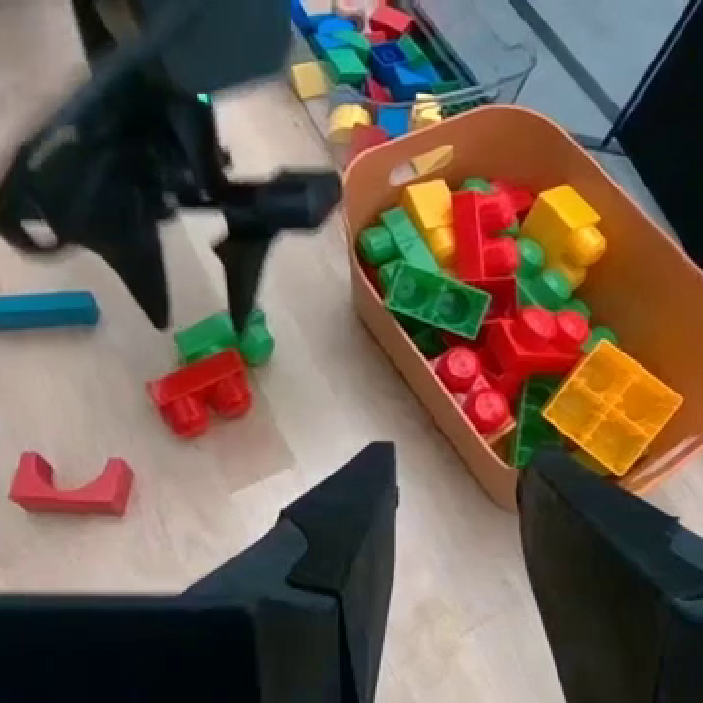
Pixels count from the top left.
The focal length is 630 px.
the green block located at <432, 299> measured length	6.5 cm.
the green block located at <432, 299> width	3.1 cm.
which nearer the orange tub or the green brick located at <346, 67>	The orange tub.
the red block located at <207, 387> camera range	42.7 cm.
